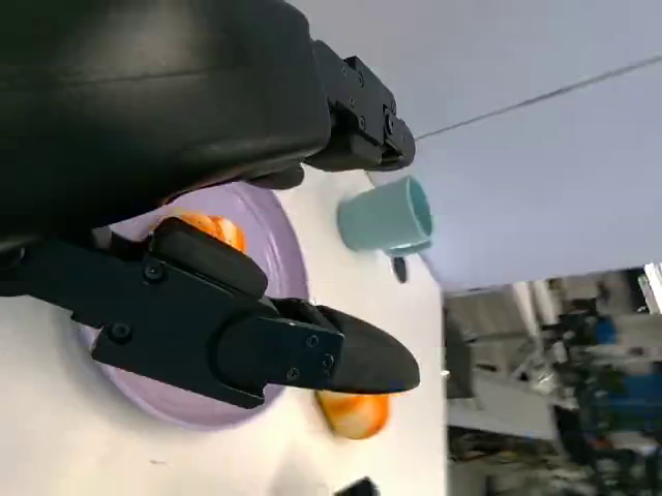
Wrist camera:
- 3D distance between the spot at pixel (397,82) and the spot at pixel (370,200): 5.4 inches
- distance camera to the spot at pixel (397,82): 17.9 inches
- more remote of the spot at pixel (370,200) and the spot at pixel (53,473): The spot at pixel (370,200)
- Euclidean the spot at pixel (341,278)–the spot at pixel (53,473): 12.4 inches
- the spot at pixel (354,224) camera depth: 18.6 inches
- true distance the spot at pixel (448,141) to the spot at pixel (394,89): 3.9 inches
